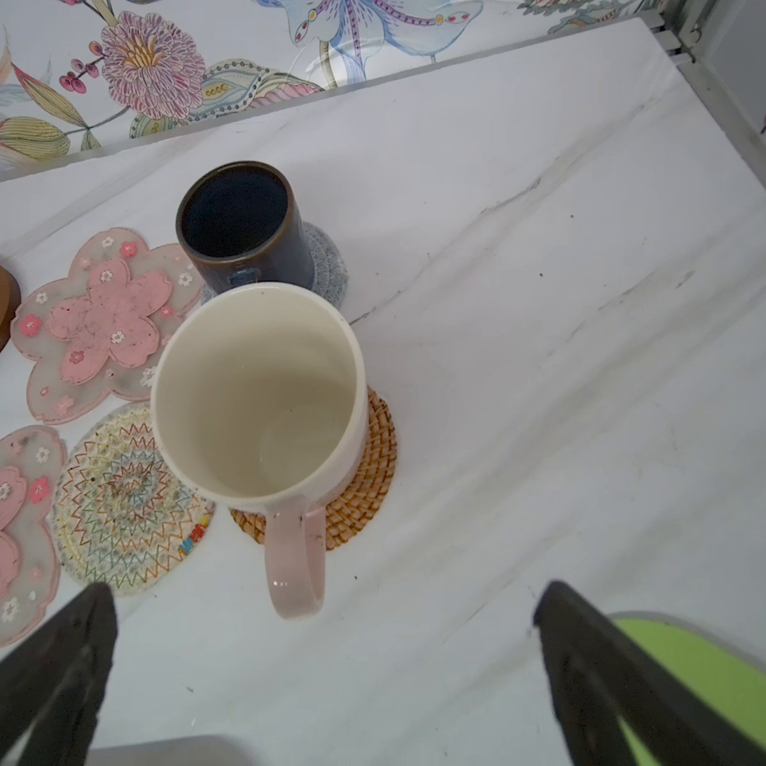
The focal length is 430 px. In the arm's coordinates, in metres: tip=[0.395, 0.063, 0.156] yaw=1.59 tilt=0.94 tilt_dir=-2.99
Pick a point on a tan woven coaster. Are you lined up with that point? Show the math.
Tan woven coaster: pixel (348, 514)
Where the gripper would land, going straight down: (364, 595)
Gap right in the picture ≈ -0.007 m
Gap up in the picture ≈ 0.037 m
Picture right, in the arm's axes = (cos(yaw), sin(yaw)) = (cos(1.59), sin(1.59)) = (-0.019, 1.000)
Picture up, in the arm's axes = (-sin(yaw), cos(yaw)) = (-1.000, -0.019)
Move = gap right × picture right + gap up × picture up = -0.007 × (-0.019, 1.000) + 0.037 × (-1.000, -0.019) = (-0.037, -0.008) m
Target = tip + move = (0.395, 0.063) + (-0.037, -0.008) = (0.358, 0.055) m
Length of the move = √((-0.037)² + (-0.008)²) = 0.038 m
Lined up (within 0.02 m)? 0.038 ≥ 0.02, so no
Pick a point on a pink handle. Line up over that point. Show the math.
Pink handle: pixel (293, 530)
Where the gripper would land, going straight down: (364, 595)
Gap right in the picture ≈ -0.017 m
Gap up in the picture ≈ 0.020 m
Picture right, in the arm's axes = (cos(yaw), sin(yaw)) = (cos(1.59), sin(1.59)) = (-0.019, 1.000)
Picture up, in the arm's axes = (-sin(yaw), cos(yaw)) = (-1.000, -0.019)
Move = gap right × picture right + gap up × picture up = -0.017 × (-0.019, 1.000) + 0.020 × (-1.000, -0.019) = (-0.020, -0.017) m
Target = tip + move = (0.395, 0.063) + (-0.020, -0.017) = (0.375, 0.046) m
Length of the move = √((-0.020)² + (-0.017)²) = 0.026 m
Lined up before moving (within 0.02 m)? 0.026 ≥ 0.02, so no
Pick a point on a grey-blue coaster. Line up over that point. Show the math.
Grey-blue coaster: pixel (331, 277)
Where the gripper would land, going straight down: (364, 595)
Gap right in the picture ≈ -0.014 m
Gap up in the picture ≈ 0.182 m
Picture right, in the arm's axes = (cos(yaw), sin(yaw)) = (cos(1.59), sin(1.59)) = (-0.019, 1.000)
Picture up, in the arm's axes = (-sin(yaw), cos(yaw)) = (-1.000, -0.019)
Move = gap right × picture right + gap up × picture up = -0.014 × (-0.019, 1.000) + 0.182 × (-1.000, -0.019) = (-0.182, -0.017) m
Target = tip + move = (0.395, 0.063) + (-0.182, -0.017) = (0.213, 0.046) m
Length of the move = √((-0.182)² + (-0.017)²) = 0.183 m
Lined up before moving (within 0.02 m)? 0.183 ≥ 0.02, so no
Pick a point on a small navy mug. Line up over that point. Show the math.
Small navy mug: pixel (237, 216)
Where the gripper would land, going straight down: (364, 595)
Gap right in the picture ≈ -0.060 m
Gap up in the picture ≈ 0.186 m
Picture right, in the arm's axes = (cos(yaw), sin(yaw)) = (cos(1.59), sin(1.59)) = (-0.019, 1.000)
Picture up, in the arm's axes = (-sin(yaw), cos(yaw)) = (-1.000, -0.019)
Move = gap right × picture right + gap up × picture up = -0.060 × (-0.019, 1.000) + 0.186 × (-1.000, -0.019) = (-0.185, -0.064) m
Target = tip + move = (0.395, 0.063) + (-0.185, -0.064) = (0.210, -0.001) m
Length of the move = √((-0.185)² + (-0.064)²) = 0.196 m
Lined up before moving (within 0.02 m)? 0.196 ≥ 0.02, so no
